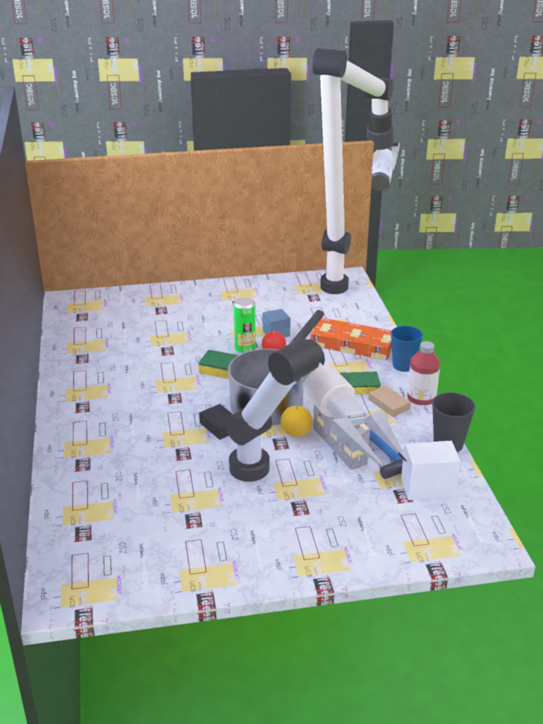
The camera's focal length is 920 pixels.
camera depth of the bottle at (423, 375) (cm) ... 204
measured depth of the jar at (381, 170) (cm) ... 277
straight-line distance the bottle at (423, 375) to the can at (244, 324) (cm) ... 46
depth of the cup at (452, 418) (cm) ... 187
